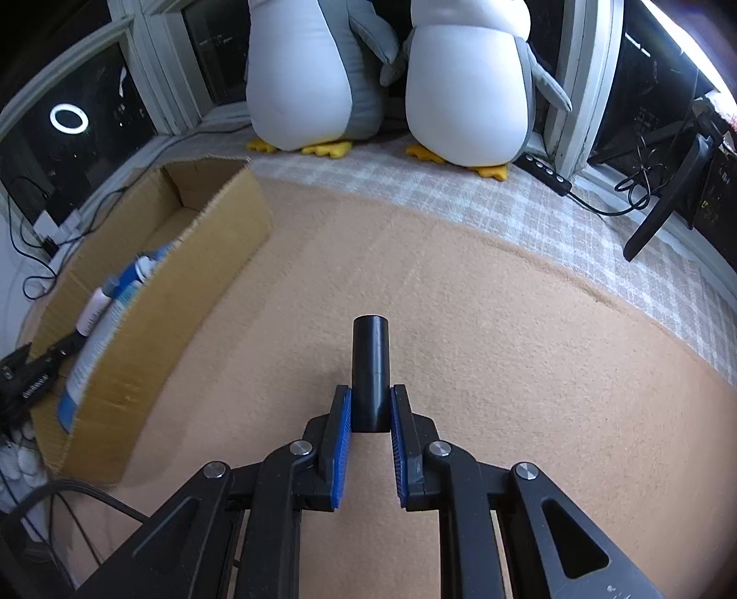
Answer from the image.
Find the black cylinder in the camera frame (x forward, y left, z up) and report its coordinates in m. [0.123, -0.001, -0.013]
